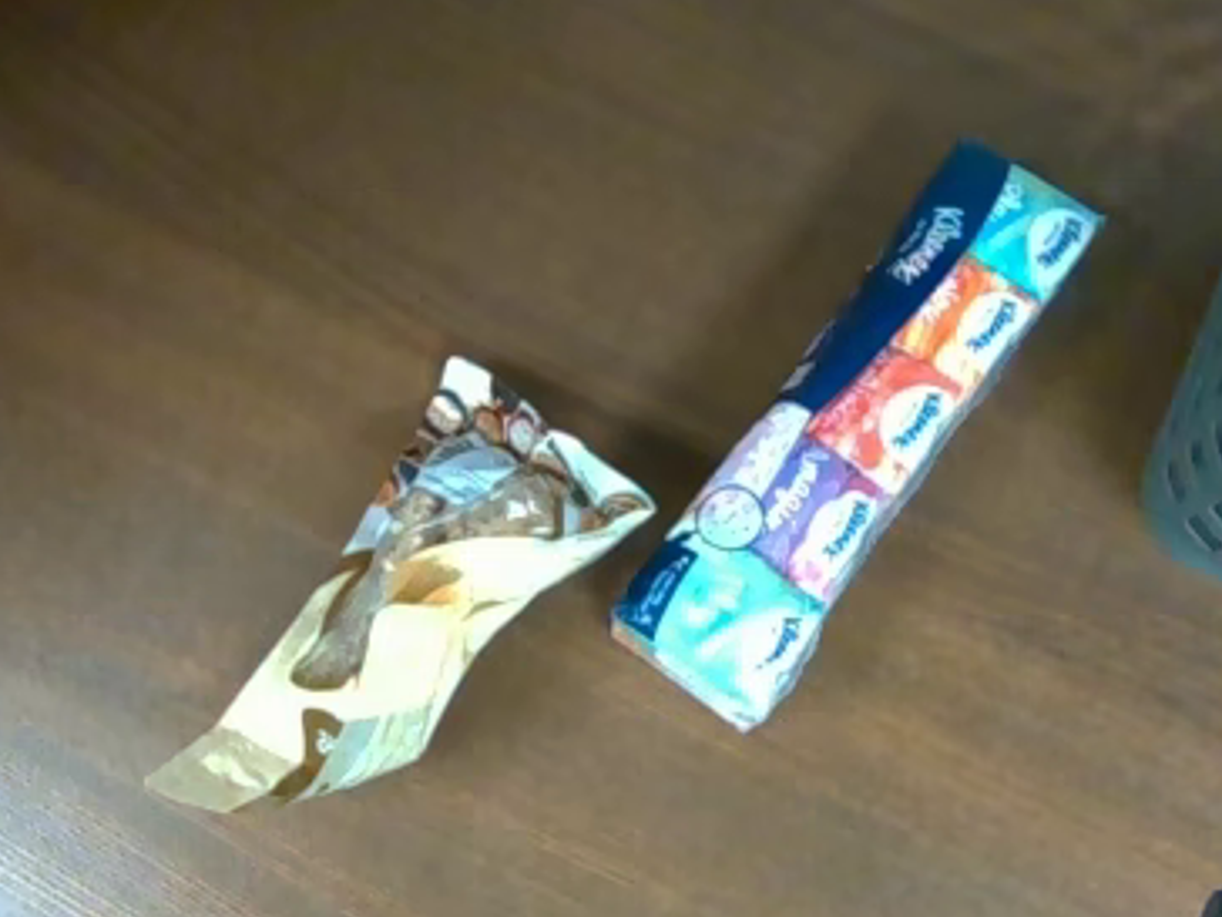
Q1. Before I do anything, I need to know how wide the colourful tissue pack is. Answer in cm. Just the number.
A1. 6.8

